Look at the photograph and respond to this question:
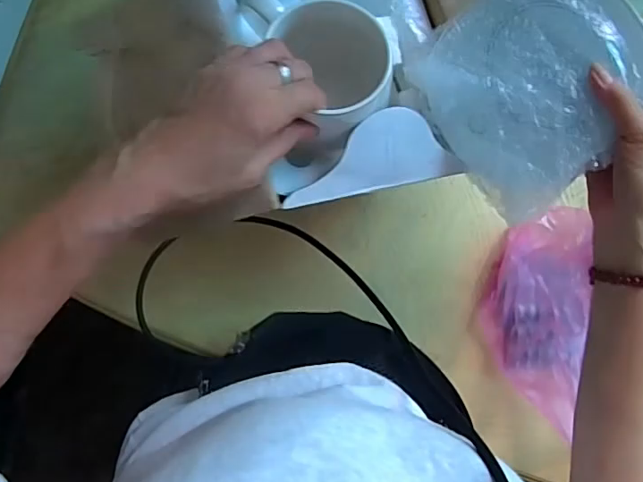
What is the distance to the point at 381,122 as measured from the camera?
1.120 ft

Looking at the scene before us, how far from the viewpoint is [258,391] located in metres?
0.365

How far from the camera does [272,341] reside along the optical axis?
415mm

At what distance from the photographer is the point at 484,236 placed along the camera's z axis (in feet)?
1.848

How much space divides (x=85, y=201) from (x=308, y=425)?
0.162 m

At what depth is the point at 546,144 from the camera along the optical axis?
1.077 feet

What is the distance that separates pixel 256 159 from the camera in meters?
0.295

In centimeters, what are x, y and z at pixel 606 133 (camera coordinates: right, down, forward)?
(18.4, -7.1, 31.5)

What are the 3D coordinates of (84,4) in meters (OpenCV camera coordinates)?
(-0.252, -0.271, 0.534)

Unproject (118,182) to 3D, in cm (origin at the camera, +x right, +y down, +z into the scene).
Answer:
(-10.5, -3.2, 27.5)

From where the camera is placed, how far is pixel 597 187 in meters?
0.334

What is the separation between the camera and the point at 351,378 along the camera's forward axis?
14.08 inches

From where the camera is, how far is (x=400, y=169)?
1.165ft
